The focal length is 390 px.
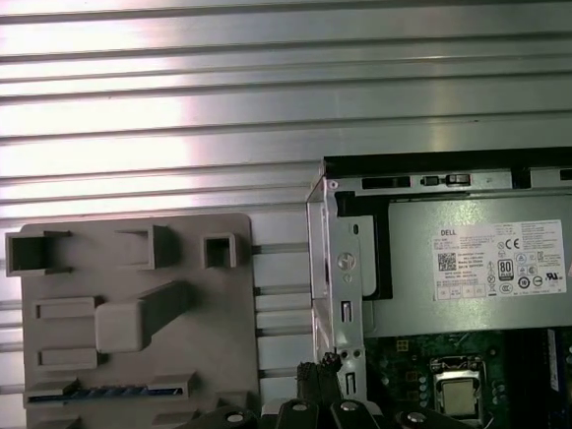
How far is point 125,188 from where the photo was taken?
1.251 ft

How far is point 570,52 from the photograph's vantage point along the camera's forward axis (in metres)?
0.392

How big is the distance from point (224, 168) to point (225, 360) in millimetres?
183

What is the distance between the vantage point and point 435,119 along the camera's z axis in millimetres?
387

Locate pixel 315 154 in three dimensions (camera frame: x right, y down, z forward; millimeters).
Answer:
(29, -58, 383)

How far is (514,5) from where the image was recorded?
395 mm

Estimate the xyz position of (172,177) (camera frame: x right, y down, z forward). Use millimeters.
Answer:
(-110, -36, 382)

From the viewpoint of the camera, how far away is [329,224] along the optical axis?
208 millimetres

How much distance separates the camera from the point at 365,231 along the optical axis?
209mm

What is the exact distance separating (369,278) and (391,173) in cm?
5.8

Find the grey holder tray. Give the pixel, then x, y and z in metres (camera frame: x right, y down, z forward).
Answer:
[230,320], at (-0.052, 0.100, 0.367)

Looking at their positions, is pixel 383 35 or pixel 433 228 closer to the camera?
pixel 433 228

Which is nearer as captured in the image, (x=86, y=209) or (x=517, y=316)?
(x=517, y=316)

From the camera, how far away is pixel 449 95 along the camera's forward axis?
1.276ft

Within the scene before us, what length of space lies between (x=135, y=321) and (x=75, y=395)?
18.3 cm

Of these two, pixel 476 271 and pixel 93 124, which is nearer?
pixel 476 271

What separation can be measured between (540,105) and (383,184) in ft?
0.932

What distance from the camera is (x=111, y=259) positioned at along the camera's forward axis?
0.369 metres
